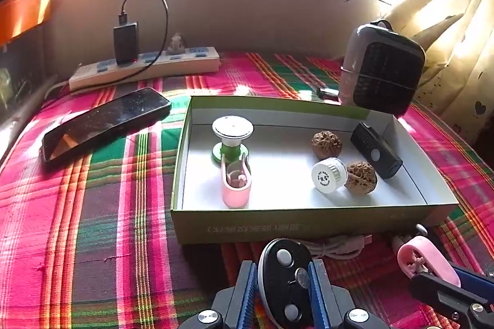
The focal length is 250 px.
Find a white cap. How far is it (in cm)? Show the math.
Position in the image: (329, 175)
Endpoints: (313, 182), (346, 168)
Size in pixels = √((346 - 313)² + (182 - 168)²) = 36 px
True size ≈ 3.0 cm
Distance from the camera = focal length · true size / size in pixels = 250 · 3.0 / 36 = 20.8 cm
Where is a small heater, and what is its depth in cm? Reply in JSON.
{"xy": [381, 72], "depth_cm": 28.5}
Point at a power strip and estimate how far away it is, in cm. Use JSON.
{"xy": [182, 63], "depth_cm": 32.8}
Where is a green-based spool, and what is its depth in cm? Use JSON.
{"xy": [232, 132], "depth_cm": 19.6}
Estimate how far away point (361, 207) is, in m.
0.163
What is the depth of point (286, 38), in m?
0.487
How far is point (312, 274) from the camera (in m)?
0.106
